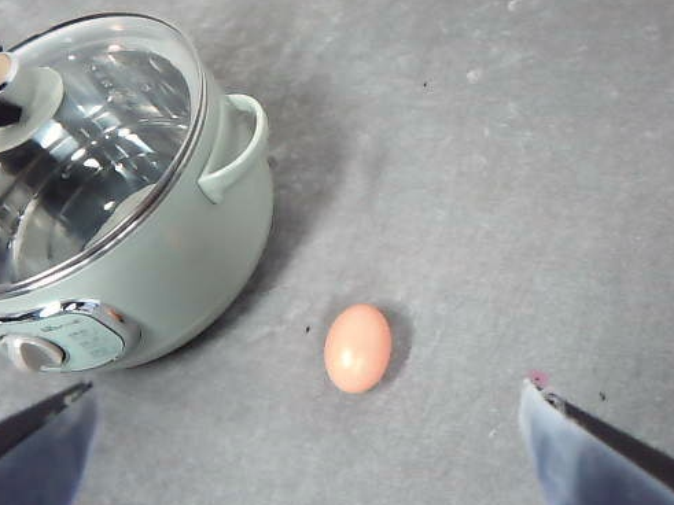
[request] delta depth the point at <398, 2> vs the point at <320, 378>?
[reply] 17.0 centimetres.
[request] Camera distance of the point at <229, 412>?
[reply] 42.1 centimetres.
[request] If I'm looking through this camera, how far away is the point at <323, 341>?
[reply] 43.0 centimetres.
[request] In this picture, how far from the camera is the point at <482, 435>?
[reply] 36.7 centimetres.
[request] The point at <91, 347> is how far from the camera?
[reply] 38.8 centimetres.
